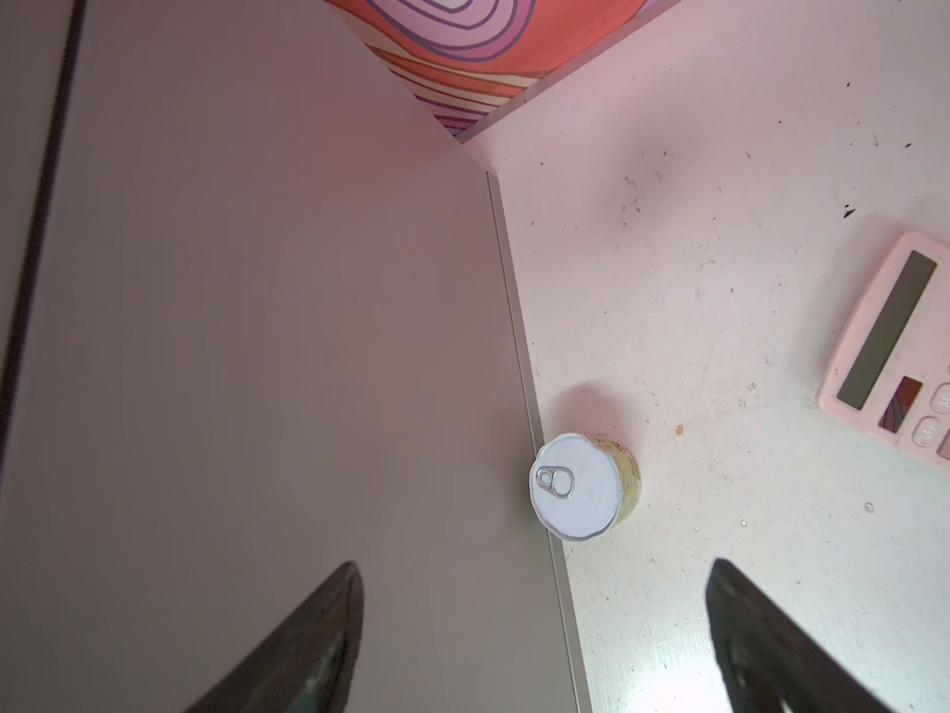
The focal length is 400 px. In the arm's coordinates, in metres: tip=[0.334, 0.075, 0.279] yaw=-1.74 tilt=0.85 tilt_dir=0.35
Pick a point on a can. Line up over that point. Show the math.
Can: pixel (584, 481)
Spot straight below the gripper: (684, 496)
Offset right in the picture ~ -0.062 m
Offset up in the picture ~ 0.012 m
Picture right, in the arm's axes = (cos(yaw), sin(yaw)) = (cos(-1.74), sin(-1.74)) = (-0.168, -0.986)
Picture up, in the arm's axes = (-sin(yaw), cos(yaw)) = (0.986, -0.168)
Move = offset right * picture right + offset up * picture up = -0.062 * (-0.168, -0.986) + 0.012 * (0.986, -0.168) = (0.022, 0.059) m
New position = tip + move = (0.334, 0.075) + (0.022, 0.059) = (0.356, 0.134) m
Length of the move = sqrt(0.022**2 + 0.059**2) = 0.063 m
Already lined up (within 0.02 m)? 0.063 >= 0.02, so no
